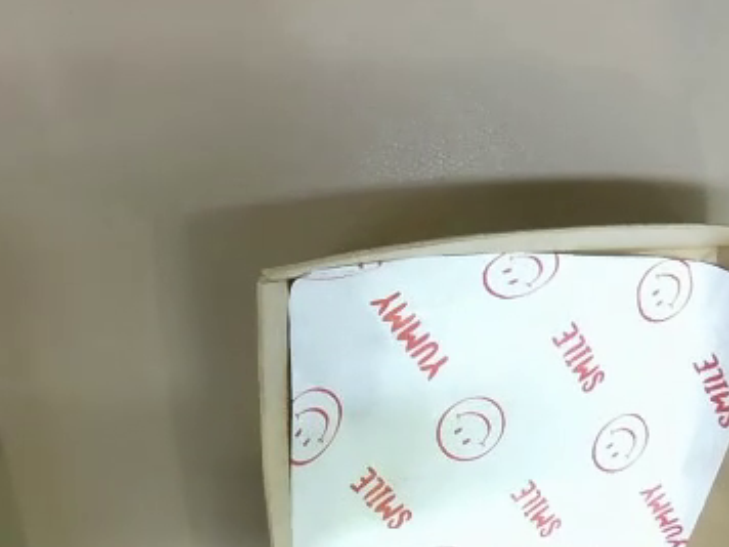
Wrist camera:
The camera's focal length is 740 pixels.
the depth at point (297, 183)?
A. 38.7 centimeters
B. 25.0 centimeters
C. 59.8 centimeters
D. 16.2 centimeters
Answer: D
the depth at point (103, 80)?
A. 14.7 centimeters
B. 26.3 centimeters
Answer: A
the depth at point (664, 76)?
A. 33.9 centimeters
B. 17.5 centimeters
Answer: B
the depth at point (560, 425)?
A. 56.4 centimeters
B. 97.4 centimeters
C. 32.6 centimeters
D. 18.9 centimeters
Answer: D
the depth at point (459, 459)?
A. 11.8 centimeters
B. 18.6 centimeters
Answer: B
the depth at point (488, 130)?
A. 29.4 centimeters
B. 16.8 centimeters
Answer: B
